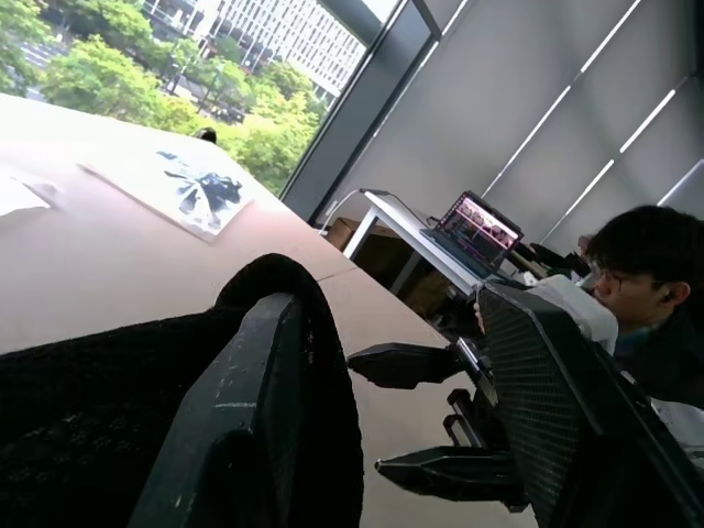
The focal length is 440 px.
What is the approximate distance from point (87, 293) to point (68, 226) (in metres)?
0.093

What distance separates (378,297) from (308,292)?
61.5cm

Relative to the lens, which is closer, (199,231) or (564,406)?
(564,406)

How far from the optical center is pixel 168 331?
0.299 feet

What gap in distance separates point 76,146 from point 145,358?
0.534 metres

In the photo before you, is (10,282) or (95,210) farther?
(95,210)

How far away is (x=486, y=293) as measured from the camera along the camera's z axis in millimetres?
108

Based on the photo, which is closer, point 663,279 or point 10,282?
point 10,282

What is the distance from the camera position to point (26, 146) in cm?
44.3

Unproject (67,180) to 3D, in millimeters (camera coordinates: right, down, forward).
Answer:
(-293, -92, 439)

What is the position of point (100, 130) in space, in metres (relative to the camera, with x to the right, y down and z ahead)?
(-0.338, -0.188, 0.573)

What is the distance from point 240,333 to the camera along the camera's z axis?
3.21 inches

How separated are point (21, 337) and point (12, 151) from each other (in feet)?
0.847

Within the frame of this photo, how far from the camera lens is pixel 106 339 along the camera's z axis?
87 millimetres

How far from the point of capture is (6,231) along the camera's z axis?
1.083ft

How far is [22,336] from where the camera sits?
0.877 ft

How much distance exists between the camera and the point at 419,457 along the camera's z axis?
0.213 meters
